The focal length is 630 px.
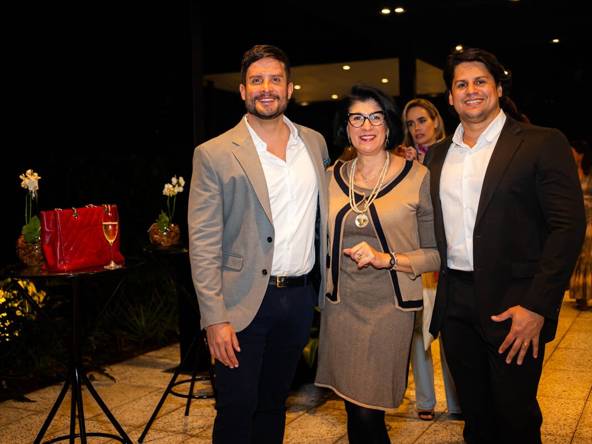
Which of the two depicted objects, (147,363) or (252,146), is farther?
(147,363)

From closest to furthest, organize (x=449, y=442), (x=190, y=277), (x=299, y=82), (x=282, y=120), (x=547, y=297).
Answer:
(x=547, y=297)
(x=282, y=120)
(x=449, y=442)
(x=190, y=277)
(x=299, y=82)

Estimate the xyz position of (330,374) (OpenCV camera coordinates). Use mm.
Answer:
(137, 600, 2492)

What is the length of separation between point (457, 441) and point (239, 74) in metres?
3.31

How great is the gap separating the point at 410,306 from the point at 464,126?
0.71 meters

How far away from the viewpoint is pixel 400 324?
7.78ft

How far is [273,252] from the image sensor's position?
2.39 metres

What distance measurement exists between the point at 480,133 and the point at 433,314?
2.35ft

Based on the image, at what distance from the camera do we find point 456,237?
7.74 feet

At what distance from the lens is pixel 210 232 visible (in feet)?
7.74

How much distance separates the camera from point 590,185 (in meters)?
7.16

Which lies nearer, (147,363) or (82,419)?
(82,419)

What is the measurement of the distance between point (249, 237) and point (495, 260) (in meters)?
0.89

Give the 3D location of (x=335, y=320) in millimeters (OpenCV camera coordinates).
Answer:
(155, 381, 2457)

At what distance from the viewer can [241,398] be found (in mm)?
2360

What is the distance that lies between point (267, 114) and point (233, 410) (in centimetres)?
113

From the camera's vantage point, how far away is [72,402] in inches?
119

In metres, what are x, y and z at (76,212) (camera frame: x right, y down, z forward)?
(-1.04, -0.05, 3.01)

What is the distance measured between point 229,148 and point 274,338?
2.49 ft

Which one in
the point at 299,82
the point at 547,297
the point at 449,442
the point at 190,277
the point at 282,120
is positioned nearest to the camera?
the point at 547,297

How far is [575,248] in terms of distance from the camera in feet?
7.08

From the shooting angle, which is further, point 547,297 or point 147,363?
point 147,363

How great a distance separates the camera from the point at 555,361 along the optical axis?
4.86m
